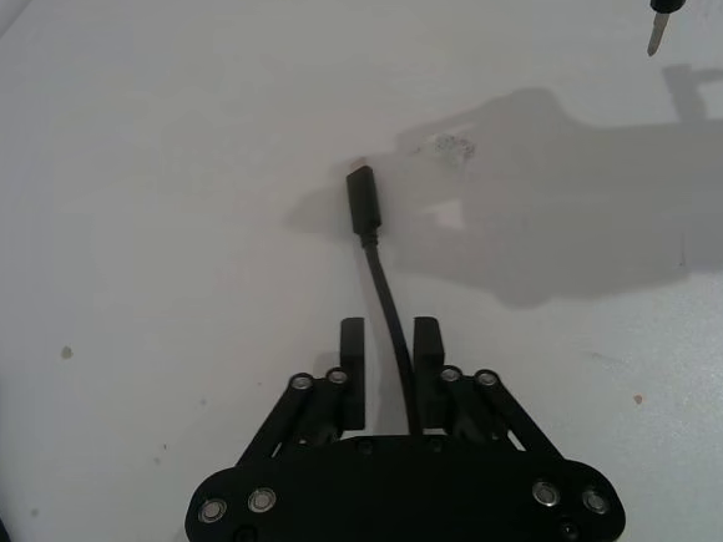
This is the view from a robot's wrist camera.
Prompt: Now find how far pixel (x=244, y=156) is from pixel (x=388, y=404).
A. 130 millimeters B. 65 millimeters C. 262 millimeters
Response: A

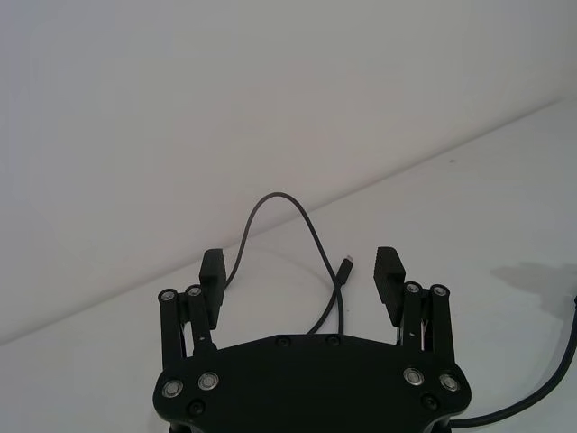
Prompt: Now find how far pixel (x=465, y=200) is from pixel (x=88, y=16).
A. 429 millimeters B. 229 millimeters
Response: A

